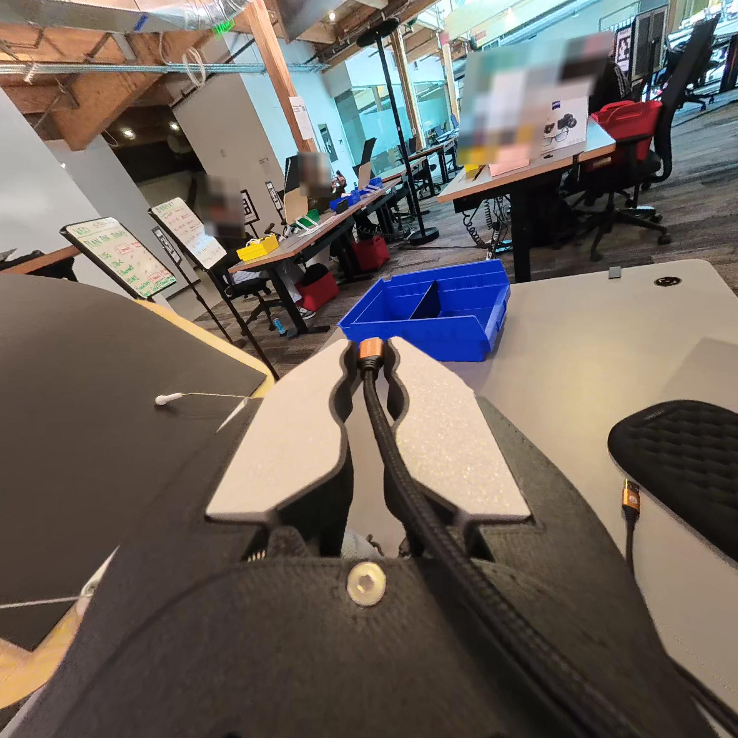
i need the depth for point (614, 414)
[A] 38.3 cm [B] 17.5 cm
A

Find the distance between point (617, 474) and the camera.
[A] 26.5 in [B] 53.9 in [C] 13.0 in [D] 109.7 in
C

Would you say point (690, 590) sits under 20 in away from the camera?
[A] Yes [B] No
A

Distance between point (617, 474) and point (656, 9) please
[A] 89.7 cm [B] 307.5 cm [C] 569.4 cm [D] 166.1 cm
B

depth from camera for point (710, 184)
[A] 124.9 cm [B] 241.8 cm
B

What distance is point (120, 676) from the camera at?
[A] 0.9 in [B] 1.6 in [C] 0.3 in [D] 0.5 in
B

